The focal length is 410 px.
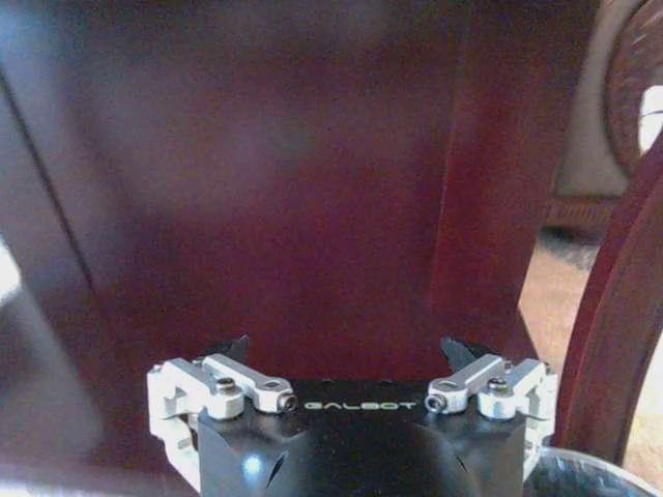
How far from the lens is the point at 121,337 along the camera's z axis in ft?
2.049
